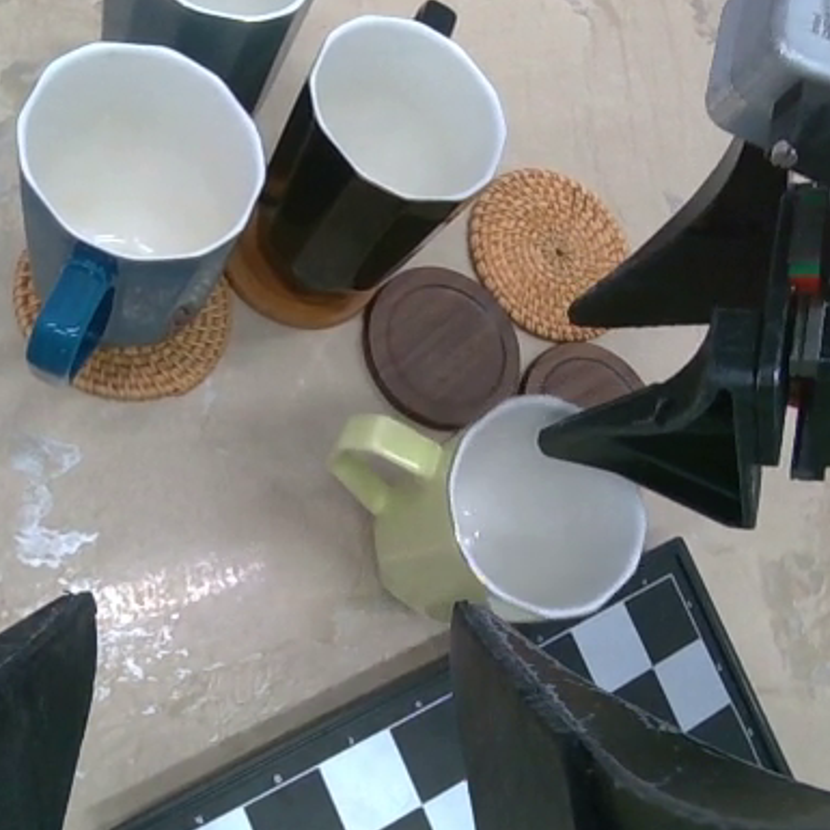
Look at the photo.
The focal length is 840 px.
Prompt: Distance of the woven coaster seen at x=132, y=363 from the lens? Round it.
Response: 0.38 metres

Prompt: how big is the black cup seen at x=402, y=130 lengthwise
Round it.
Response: 0.11 metres

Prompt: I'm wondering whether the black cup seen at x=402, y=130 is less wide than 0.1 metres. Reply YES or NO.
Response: YES

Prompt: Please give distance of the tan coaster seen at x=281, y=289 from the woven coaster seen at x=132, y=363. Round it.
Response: 0.08 metres

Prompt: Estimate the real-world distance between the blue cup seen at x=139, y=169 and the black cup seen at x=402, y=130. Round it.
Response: 0.12 metres

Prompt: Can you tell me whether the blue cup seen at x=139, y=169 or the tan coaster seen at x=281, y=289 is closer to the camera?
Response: the blue cup

